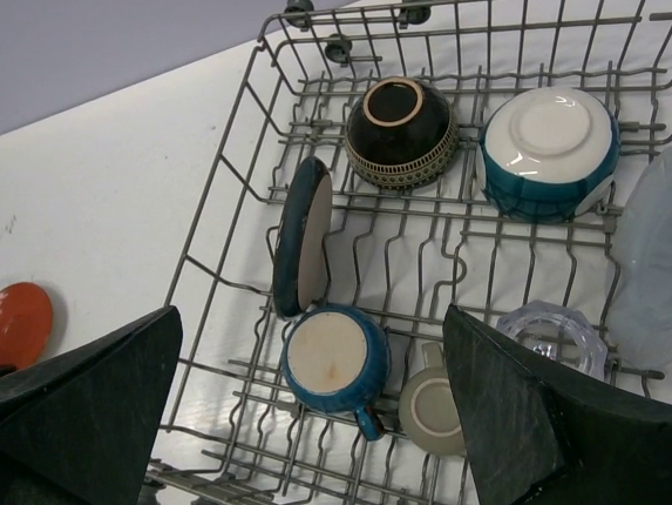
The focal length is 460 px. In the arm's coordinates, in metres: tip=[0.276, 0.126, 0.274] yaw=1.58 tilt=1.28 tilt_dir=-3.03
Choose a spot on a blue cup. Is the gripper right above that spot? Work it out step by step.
Blue cup: pixel (336, 352)
Spot straight below the gripper: (411, 392)
Gap right in the picture ≈ -0.053 m
Gap up in the picture ≈ 0.029 m
Picture right, in the arm's axes = (cos(yaw), sin(yaw)) = (cos(1.58), sin(1.58)) = (-0.009, 1.000)
Picture up, in the arm's axes = (-sin(yaw), cos(yaw)) = (-1.000, -0.009)
Move = gap right * picture right + gap up * picture up = -0.053 * (-0.009, 1.000) + 0.029 * (-1.000, -0.009) = (-0.029, -0.053) m
Target = tip + move = (0.276, 0.126) + (-0.029, -0.053) = (0.247, 0.073) m
Distance to move = sqrt((-0.029)^2 + (-0.053)^2) = 0.060 m
Lined up (within 0.02 m)? 0.060 >= 0.02, so no
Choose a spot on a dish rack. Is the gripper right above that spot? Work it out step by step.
Dish rack: pixel (412, 253)
Spot straight below the gripper: (411, 392)
Gap right in the picture ≈ -0.001 m
Gap up in the picture ≈ 0.134 m
Picture right, in the arm's axes = (cos(yaw), sin(yaw)) = (cos(1.58), sin(1.58)) = (-0.009, 1.000)
Picture up, in the arm's axes = (-sin(yaw), cos(yaw)) = (-1.000, -0.009)
Move = gap right * picture right + gap up * picture up = -0.001 * (-0.009, 1.000) + 0.134 * (-1.000, -0.009) = (-0.134, -0.002) m
Target = tip + move = (0.276, 0.126) + (-0.134, -0.002) = (0.142, 0.124) m
Distance to move = sqrt((-0.134)^2 + (-0.002)^2) = 0.134 m
Lined up (within 0.02 m)? 0.134 >= 0.02, so no
